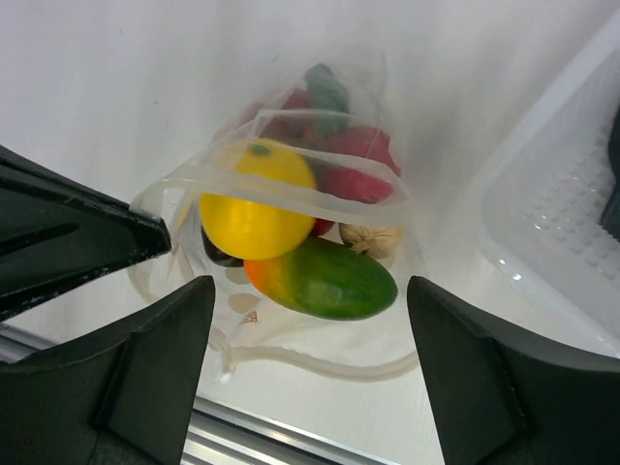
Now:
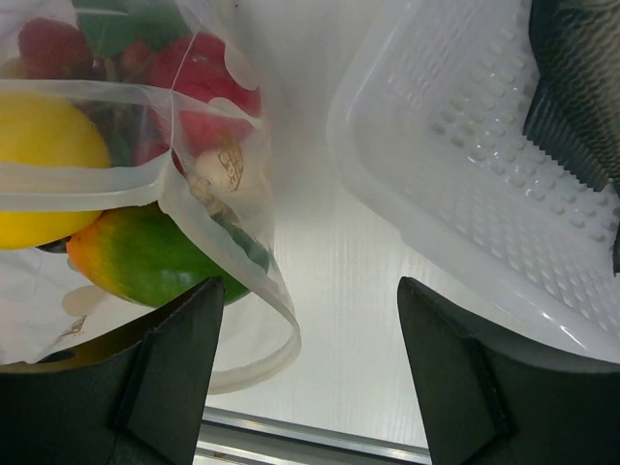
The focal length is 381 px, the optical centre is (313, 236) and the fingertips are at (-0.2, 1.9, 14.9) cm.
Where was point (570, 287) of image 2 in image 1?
out of view
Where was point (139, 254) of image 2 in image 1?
[316, 269]
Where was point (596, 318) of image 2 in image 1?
out of view
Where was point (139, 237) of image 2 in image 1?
[316, 258]
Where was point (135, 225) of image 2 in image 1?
[310, 250]
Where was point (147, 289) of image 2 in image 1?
[315, 296]
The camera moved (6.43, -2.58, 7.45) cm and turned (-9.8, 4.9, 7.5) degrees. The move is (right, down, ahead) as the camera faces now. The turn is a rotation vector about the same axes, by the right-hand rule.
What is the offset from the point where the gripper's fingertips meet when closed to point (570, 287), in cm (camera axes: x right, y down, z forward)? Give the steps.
Match in image 1: out of view, so can't triangulate
Estimated depth: about 19.2 cm
Right of the camera: about 13.1 cm
Down from the camera: about 2.6 cm
From the fingertips = (right, down, depth) - fingertips = (13.1, 2.6, 19.2) - (-0.2, 1.9, 14.9) = (13.3, 0.7, 4.3) cm
Would closing now pinch that exact spot? no
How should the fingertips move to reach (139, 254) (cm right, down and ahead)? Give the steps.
Match in image 1: (316, 269)
Lens distortion: small
Without the rotation = (316, 269) rotated by (9.8, -4.9, -7.5) degrees = (283, 205)
Shift in x = 283 - 139 = 144 px
Pixels from centre = 283 - 313 = -30 px
Depth = (focal length * move right - pixels from centre * move ahead) / shift = (381 * 6.43 - (-30) * 7.45) / 144 = (2449.83 - (-223.5)) / 144 = 2673.33 / 144 = 18.6 cm
Right of the camera = (x - centre x) * depth / focal length = (139 - 313) * 18.6 / 381 = -8.5 cm
Down from the camera = (y - centre y) * depth / focal length = (254 - 236) * 18.6 / 381 = 0.9 cm
From the fingertips = (right, down, depth) - fingertips = (-8.5, 0.9, 18.6) - (-0.2, 1.9, 14.9) = (-8.3, -1.0, 3.7) cm
Would closing now pinch that exact spot? no
